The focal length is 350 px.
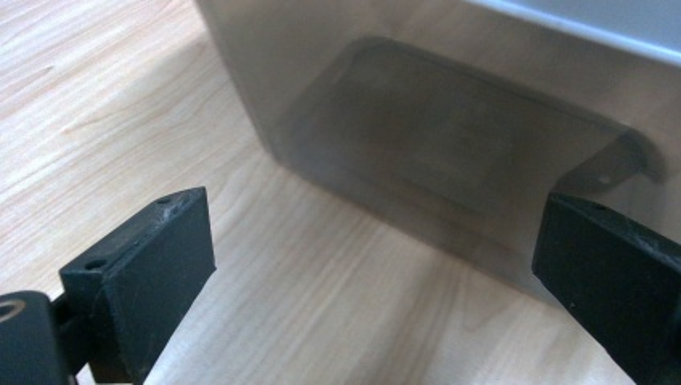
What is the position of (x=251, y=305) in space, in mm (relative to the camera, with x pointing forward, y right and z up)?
(146, -37, -47)

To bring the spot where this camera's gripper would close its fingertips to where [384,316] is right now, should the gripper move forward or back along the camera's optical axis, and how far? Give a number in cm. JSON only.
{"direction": "forward", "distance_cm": 3.0}

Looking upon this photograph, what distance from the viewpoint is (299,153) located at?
0.174 m

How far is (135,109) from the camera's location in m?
0.202

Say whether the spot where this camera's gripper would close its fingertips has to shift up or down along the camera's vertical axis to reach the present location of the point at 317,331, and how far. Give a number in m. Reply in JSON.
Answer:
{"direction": "down", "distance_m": 0.048}

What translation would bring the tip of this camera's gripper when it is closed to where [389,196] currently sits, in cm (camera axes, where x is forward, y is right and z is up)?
(4.5, 1.3, 0.6)

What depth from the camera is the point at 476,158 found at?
0.105m

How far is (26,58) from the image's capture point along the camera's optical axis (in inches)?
8.87

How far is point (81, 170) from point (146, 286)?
154mm

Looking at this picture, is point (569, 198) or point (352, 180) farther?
point (352, 180)

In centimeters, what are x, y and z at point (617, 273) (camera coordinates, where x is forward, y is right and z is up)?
(6.7, 5.4, -1.6)

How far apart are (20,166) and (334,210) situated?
0.550 ft

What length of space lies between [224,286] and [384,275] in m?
0.070

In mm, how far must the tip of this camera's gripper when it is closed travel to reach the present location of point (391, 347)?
60

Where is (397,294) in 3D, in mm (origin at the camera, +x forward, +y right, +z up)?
(148, 24, -43)

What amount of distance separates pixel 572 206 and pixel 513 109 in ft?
0.090

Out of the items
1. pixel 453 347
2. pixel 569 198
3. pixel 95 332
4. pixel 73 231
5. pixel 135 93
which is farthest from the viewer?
pixel 135 93

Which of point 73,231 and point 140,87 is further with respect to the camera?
point 140,87

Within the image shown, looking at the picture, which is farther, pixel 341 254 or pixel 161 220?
pixel 341 254

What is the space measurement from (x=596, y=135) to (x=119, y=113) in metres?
0.225

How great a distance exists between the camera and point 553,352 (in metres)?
0.137

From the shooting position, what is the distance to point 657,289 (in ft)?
0.197

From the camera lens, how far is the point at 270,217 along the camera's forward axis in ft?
0.547

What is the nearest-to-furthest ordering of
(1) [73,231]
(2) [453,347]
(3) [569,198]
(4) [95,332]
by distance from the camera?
(4) [95,332], (3) [569,198], (2) [453,347], (1) [73,231]

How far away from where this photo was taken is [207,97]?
0.207m

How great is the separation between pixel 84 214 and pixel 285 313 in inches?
4.37

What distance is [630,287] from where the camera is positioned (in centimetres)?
6.5
